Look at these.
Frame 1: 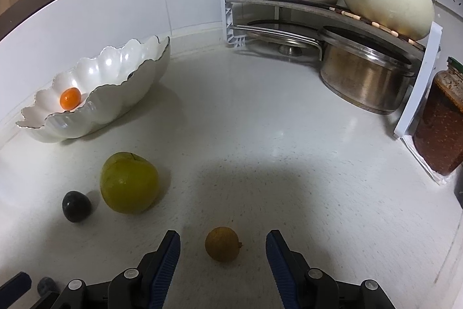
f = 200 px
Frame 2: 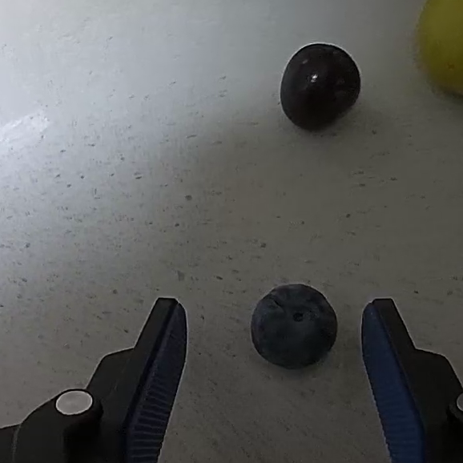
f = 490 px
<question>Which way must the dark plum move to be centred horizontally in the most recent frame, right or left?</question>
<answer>left</answer>
